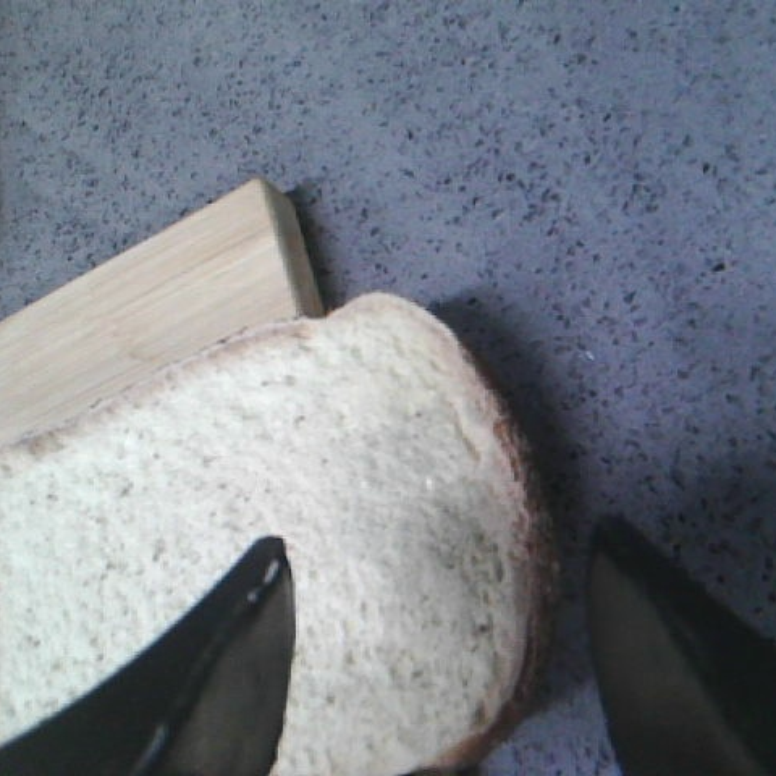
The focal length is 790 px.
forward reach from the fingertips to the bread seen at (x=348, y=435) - 5.6 centimeters
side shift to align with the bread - Left: 2.1 centimeters
